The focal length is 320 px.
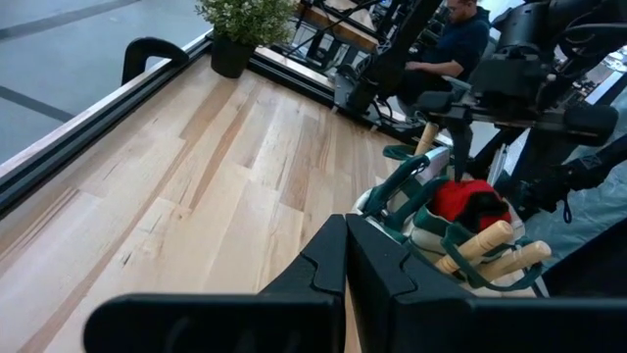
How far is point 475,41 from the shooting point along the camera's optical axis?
235.4 centimetres

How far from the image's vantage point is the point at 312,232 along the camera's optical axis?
0.437m

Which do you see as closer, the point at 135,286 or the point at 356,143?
the point at 135,286

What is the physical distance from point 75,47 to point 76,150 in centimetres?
219.7

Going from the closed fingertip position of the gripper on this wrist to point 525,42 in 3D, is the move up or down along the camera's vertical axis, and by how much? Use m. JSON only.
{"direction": "up", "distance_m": 0.166}

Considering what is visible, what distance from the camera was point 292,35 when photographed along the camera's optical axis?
0.628m

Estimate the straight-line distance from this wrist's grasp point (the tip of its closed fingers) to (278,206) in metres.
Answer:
0.343

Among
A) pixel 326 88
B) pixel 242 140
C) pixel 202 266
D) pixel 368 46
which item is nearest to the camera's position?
pixel 202 266

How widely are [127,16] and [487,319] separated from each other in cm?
328.0

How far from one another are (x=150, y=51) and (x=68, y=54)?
190.1cm

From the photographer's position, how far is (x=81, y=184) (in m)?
0.337

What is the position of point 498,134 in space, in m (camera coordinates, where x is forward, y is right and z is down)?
(0.801, 0.464, -0.114)

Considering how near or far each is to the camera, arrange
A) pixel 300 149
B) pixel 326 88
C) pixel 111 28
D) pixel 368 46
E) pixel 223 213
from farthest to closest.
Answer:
pixel 111 28
pixel 368 46
pixel 326 88
pixel 300 149
pixel 223 213

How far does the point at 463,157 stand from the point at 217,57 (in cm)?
50.2

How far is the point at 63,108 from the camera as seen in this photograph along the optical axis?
158.2 cm

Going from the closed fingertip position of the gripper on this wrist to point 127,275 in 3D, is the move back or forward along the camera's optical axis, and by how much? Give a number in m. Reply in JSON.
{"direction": "forward", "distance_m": 0.183}

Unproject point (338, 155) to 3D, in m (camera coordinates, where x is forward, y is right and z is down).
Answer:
(0.623, 0.045, -0.047)

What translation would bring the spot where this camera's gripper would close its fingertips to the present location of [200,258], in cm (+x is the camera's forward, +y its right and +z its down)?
(22.7, -13.3, 6.5)

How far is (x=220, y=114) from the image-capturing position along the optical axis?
54.9 cm

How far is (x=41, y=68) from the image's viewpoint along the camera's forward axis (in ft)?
5.626

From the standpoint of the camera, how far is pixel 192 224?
1.190 feet

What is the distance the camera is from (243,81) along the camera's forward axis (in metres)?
0.673

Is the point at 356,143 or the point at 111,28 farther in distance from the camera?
the point at 111,28

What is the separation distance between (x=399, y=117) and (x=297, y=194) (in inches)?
19.25

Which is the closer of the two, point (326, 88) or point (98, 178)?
point (98, 178)

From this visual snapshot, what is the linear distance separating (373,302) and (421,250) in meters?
0.282

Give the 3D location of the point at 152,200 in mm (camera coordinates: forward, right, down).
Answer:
(362, -187, 24)
